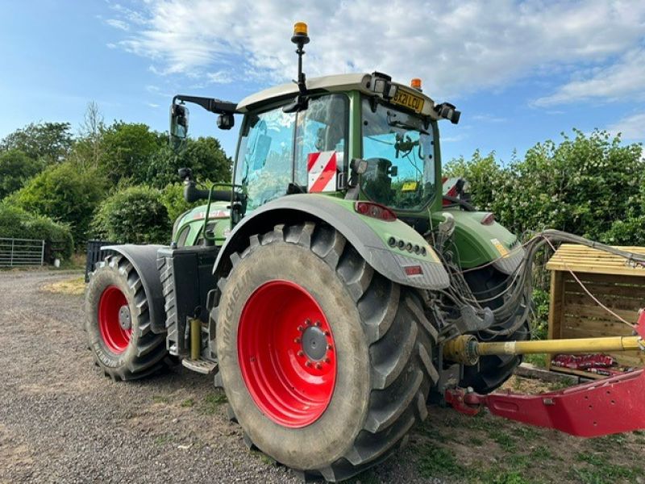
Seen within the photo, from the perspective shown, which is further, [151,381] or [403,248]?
[151,381]

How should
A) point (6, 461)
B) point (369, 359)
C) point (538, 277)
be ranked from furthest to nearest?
1. point (538, 277)
2. point (6, 461)
3. point (369, 359)

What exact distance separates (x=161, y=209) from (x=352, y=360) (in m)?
13.5

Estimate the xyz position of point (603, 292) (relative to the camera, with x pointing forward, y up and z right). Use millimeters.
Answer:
(5105, -530, 2955)

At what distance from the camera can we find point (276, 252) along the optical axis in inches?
112

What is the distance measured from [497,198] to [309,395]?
4764 mm

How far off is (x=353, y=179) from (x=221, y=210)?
1.76 m

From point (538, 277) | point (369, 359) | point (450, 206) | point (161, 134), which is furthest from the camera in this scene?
point (161, 134)

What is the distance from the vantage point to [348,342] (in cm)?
249

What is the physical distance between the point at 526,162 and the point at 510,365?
3.83m

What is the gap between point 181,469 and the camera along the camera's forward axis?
2.87 metres

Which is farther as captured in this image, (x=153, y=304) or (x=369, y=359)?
(x=153, y=304)

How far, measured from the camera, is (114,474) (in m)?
2.80

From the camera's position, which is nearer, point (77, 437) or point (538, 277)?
point (77, 437)

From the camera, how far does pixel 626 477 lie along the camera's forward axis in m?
2.93

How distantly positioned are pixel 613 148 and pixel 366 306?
5.07 meters

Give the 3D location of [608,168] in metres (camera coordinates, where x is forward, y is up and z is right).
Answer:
(5.98, 0.90, 3.52)

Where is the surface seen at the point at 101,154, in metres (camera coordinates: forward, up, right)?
(31.84, 5.74, -14.46)

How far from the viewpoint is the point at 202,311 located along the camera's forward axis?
12.9 ft

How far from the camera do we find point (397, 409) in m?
2.42

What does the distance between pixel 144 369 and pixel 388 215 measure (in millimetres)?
2860

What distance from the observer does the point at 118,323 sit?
16.3 ft

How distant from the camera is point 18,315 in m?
7.97
